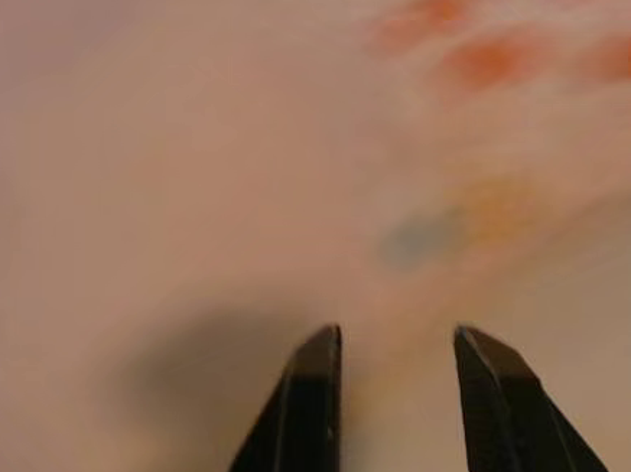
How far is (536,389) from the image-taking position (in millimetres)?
83

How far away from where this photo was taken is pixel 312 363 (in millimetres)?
92

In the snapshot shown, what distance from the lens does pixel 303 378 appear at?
88 mm

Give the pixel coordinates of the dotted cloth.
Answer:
(511, 59)

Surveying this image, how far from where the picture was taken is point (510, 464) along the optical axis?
2.92 inches

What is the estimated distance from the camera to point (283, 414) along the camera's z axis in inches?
3.22

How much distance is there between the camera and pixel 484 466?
8.5cm

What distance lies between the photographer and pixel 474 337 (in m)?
0.099
